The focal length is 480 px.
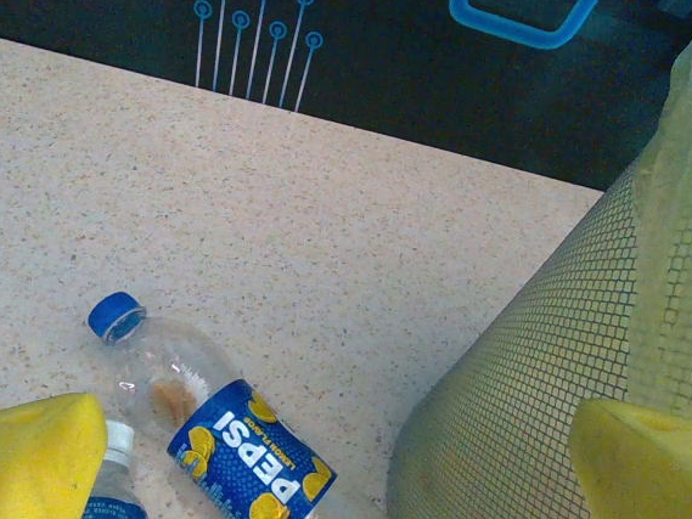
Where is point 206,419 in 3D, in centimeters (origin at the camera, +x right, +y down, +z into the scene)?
(-7.4, 8.4, 24.8)

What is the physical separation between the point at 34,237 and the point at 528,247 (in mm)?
452

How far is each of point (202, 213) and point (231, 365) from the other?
0.167 metres

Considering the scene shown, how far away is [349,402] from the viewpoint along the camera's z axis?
0.339 meters

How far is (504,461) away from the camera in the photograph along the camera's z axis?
190 millimetres

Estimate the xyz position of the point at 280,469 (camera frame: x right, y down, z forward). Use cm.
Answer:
(-3.4, 10.7, 24.2)

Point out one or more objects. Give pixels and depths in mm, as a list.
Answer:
- blue-capped Pepsi bottle (232, 444): 244 mm

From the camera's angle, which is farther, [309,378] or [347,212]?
[347,212]

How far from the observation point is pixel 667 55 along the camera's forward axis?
474 mm

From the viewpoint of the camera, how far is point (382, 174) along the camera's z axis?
0.503 meters

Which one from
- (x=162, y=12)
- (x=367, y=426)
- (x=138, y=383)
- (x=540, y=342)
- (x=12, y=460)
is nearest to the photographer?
(x=12, y=460)

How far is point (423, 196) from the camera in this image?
502 mm

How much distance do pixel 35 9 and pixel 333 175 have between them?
1.088ft

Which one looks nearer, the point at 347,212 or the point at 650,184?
the point at 650,184

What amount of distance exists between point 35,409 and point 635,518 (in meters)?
0.102

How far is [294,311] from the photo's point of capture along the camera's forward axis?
0.371 metres

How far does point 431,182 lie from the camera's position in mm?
518

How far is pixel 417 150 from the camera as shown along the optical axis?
549mm
